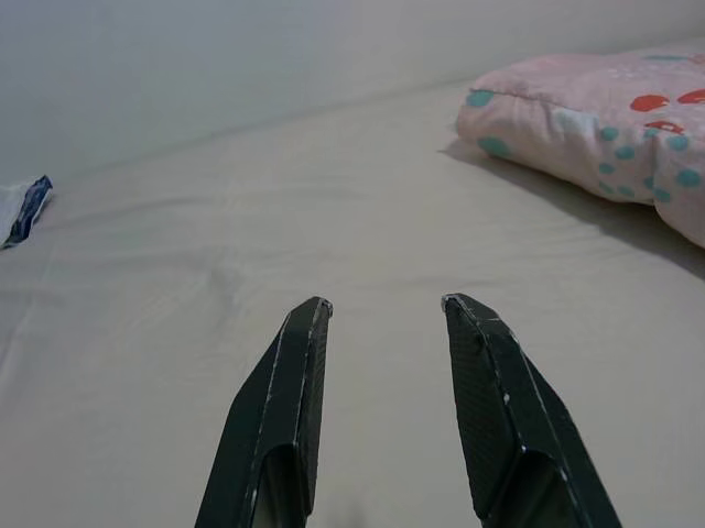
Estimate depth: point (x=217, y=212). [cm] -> 57.5
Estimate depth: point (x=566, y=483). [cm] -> 6.1
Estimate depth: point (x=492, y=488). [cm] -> 7.2
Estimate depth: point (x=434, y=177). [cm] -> 54.0
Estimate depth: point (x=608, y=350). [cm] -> 30.3
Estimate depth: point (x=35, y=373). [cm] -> 41.3
